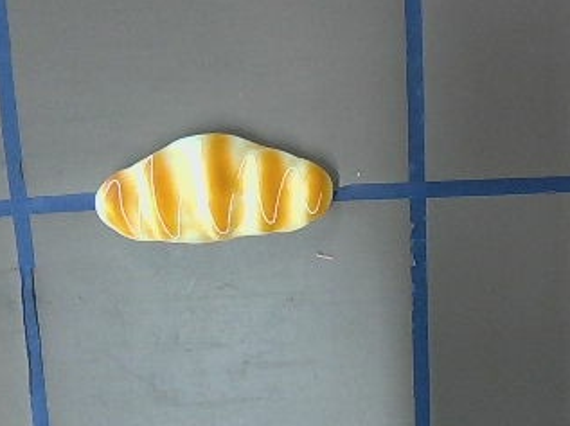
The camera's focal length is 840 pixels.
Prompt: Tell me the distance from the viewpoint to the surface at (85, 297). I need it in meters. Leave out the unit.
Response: 0.532

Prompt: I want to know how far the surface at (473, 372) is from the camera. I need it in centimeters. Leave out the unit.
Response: 51.4

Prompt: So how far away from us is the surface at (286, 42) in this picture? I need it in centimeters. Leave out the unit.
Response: 50.1

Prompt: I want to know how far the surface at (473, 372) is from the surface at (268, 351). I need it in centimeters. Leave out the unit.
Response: 12.9

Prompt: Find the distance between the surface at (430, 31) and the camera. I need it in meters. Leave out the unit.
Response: 0.493

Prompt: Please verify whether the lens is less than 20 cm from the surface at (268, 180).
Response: No

